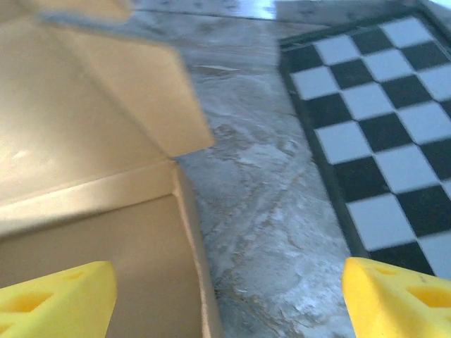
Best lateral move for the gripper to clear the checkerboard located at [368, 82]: left.
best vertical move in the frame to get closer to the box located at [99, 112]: up
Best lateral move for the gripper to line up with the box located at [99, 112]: left.
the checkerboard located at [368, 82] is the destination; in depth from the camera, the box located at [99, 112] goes farther
